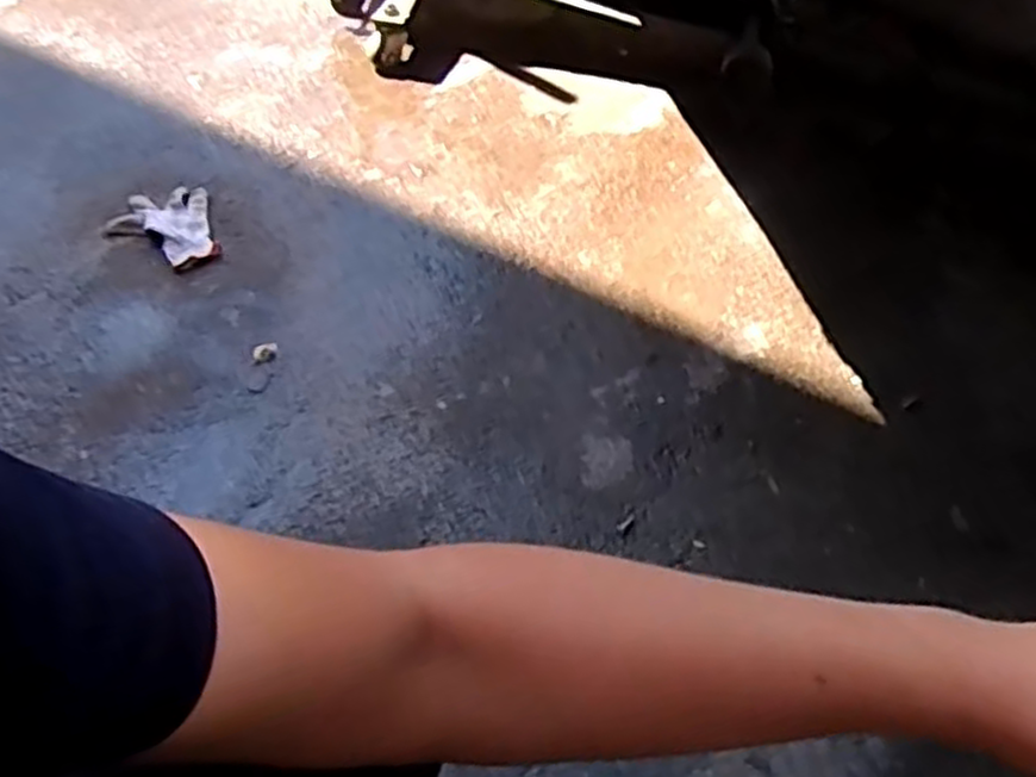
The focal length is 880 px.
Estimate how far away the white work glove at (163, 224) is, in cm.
119.2
